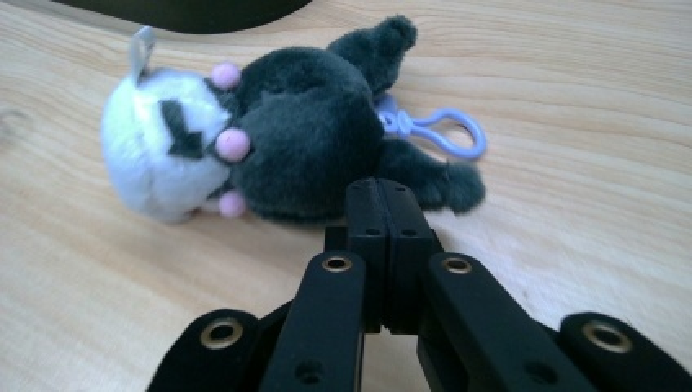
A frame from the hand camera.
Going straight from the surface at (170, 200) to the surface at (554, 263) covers 141 mm.
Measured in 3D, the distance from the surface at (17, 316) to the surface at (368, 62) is 167 mm.
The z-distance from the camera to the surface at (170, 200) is 125 mm.
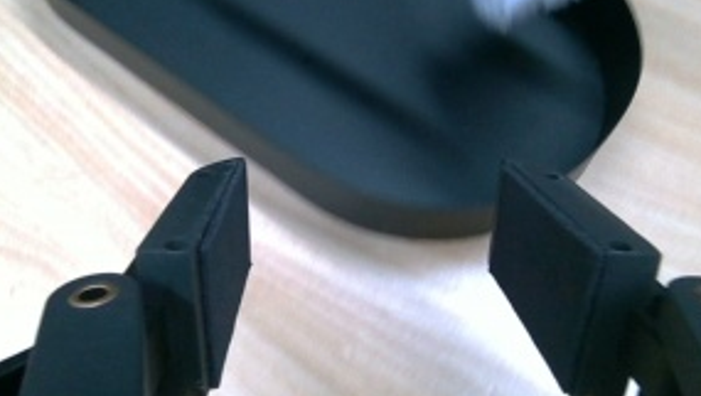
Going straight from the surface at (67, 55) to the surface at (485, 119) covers 187 mm.
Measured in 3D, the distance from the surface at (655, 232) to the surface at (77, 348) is 196 mm.
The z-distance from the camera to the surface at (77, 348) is 60 mm.
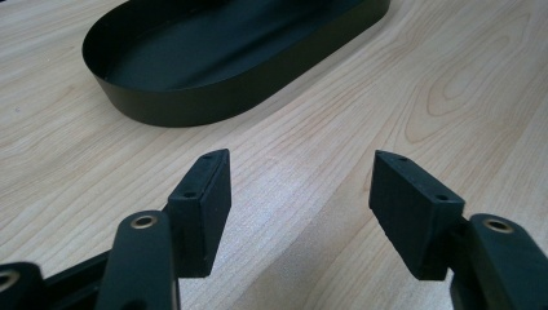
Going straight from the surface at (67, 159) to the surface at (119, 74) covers 82 mm.
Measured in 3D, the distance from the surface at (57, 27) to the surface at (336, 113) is 301 mm.
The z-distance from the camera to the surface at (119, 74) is 221 mm.
